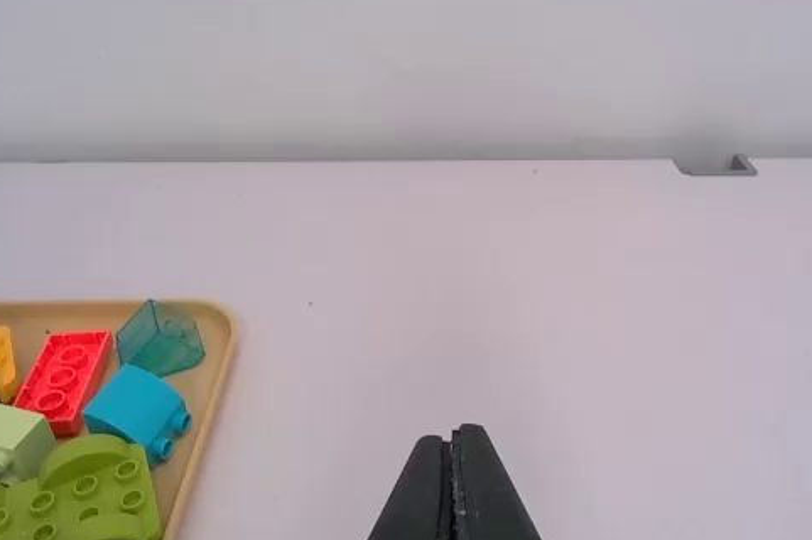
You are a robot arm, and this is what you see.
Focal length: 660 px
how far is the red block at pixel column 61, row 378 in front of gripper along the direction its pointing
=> 7.6 in.
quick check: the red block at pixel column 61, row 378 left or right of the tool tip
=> Left.
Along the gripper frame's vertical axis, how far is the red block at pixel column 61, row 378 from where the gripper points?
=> 5.6 in down.
